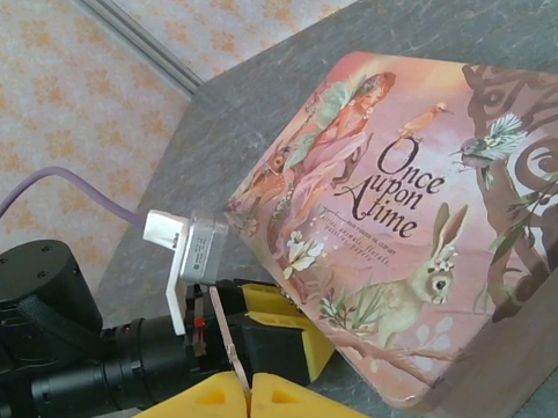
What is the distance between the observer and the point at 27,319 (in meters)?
0.23

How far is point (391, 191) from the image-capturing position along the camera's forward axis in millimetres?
270

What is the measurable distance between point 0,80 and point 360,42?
0.57 m

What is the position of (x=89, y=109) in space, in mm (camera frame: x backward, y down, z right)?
(-804, -180, -343)

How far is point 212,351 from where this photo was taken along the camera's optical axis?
27.5 centimetres

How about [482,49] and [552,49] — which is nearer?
[552,49]

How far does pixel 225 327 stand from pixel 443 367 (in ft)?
0.42

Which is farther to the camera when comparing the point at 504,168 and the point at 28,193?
the point at 28,193

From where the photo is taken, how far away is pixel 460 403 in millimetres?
211

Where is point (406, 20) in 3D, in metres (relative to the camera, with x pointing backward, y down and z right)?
(-0.516, -0.208, 0.141)

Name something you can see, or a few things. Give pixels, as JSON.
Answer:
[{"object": "purple cable", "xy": [52, 173]}, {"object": "key", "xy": [229, 352]}]

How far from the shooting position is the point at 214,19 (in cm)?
78.1

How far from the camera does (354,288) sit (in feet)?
0.82

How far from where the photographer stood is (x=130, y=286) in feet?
2.12

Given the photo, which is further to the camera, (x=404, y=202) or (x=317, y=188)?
(x=317, y=188)

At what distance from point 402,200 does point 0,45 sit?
73.7 centimetres

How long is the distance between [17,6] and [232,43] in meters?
0.36

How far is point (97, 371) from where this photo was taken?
0.27m
